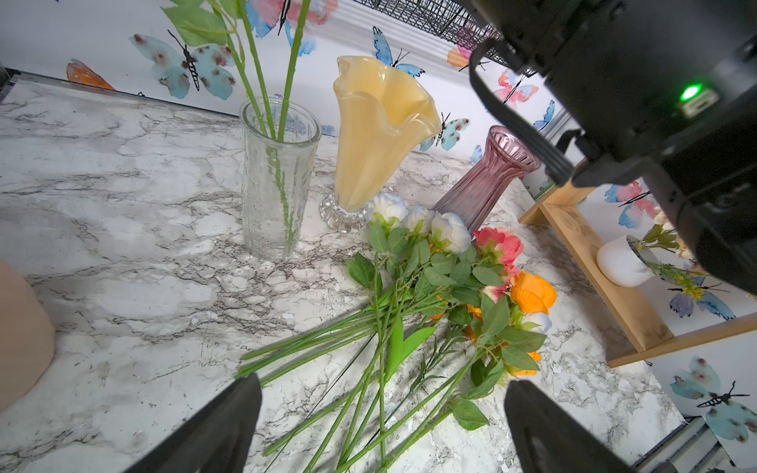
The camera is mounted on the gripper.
<question>Please report the distance between the fingertips and the yellow vase.
[1] 27 cm [2] 15 cm [3] 82 cm [4] 47 cm</question>
<answer>[1] 27 cm</answer>
<question>my fingertips and the pink bloom seen at (498, 242): how far apart?
[1] 43 cm [2] 94 cm [3] 64 cm</question>
<answer>[1] 43 cm</answer>
<question>how far left or right do the fingers have to go to be in line with the long green rose stem seen at (285, 102)
[1] left by 10 cm [2] right by 10 cm</question>
<answer>[1] left by 10 cm</answer>
<question>Estimate how much forward motion is left before the fingertips come level with the long green rose stem seen at (285, 102).
[1] 24 cm [2] 42 cm</question>
<answer>[1] 24 cm</answer>
<question>What vertical offset, in the gripper frame, lies between the long green rose stem seen at (285, 102) and the gripper's approach axis?
[1] down by 8 cm [2] up by 8 cm</question>
<answer>[2] up by 8 cm</answer>
